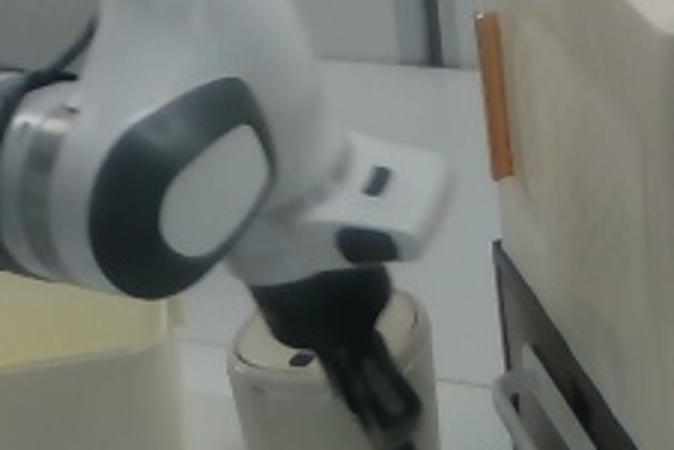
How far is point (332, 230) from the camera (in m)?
0.900
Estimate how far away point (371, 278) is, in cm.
95.7
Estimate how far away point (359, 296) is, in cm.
95.4
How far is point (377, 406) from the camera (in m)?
0.990
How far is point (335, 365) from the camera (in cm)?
99.7
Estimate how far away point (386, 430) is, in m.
0.985
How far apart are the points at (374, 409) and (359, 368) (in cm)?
2.7
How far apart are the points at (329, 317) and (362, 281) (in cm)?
2.6
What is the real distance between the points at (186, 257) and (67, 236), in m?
0.054
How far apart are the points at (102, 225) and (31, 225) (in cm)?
4.3
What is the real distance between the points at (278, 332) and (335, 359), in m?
0.042
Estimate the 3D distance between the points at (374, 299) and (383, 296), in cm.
0.8
